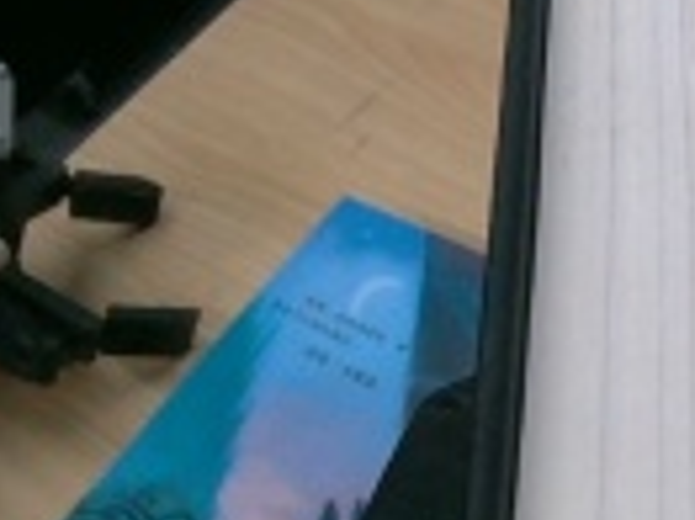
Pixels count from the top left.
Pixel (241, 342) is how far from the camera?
18.9 inches.
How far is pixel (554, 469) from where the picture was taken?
2.9 inches.
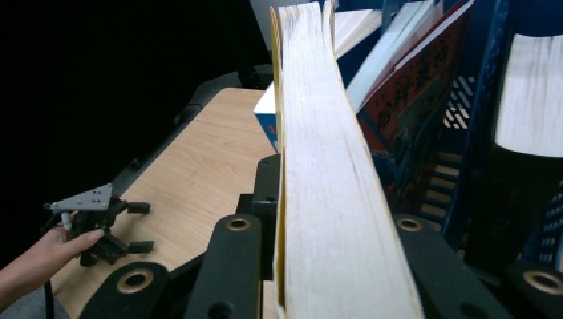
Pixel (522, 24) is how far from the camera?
10.5 inches.
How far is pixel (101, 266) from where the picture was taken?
21.0 inches.
